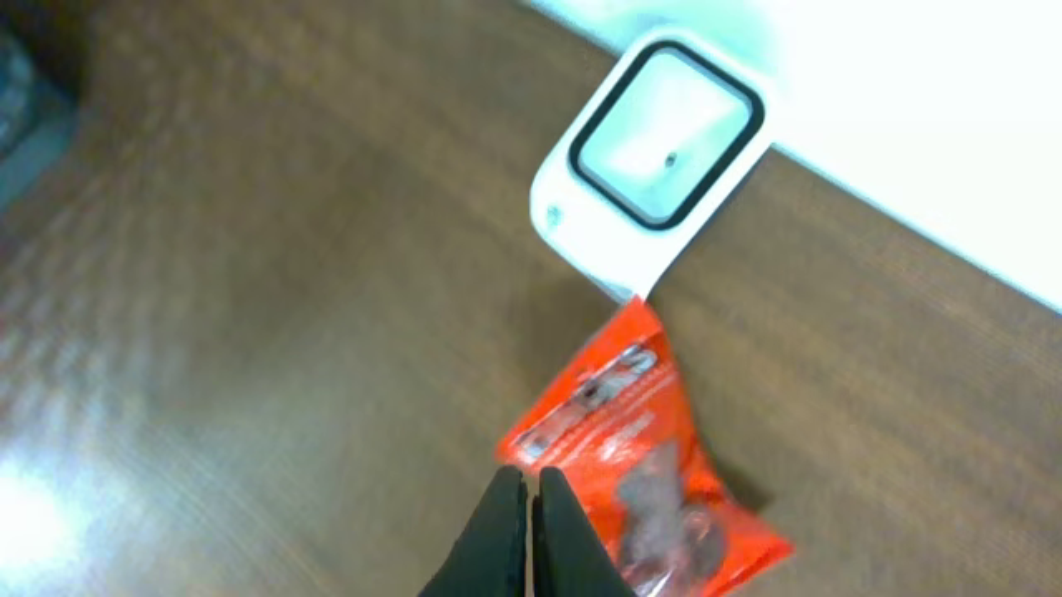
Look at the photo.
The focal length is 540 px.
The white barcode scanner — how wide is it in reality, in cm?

9.0 cm

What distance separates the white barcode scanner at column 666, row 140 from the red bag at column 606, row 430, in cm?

16.8 cm

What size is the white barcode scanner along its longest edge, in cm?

14.2 cm

